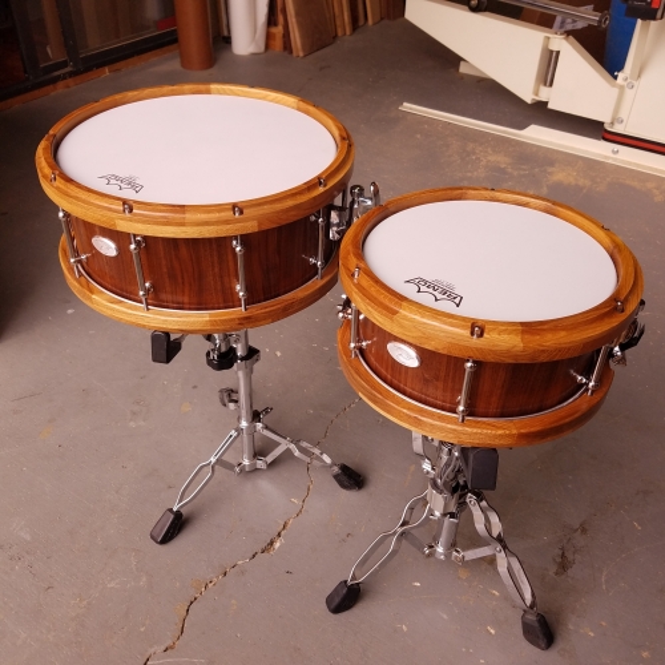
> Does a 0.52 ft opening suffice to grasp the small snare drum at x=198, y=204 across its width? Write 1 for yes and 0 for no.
0
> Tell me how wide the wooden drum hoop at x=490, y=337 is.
1 ft
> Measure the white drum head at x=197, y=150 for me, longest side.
1 ft
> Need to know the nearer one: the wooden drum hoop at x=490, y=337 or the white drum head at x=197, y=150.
The wooden drum hoop
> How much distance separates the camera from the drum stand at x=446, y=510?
5 ft
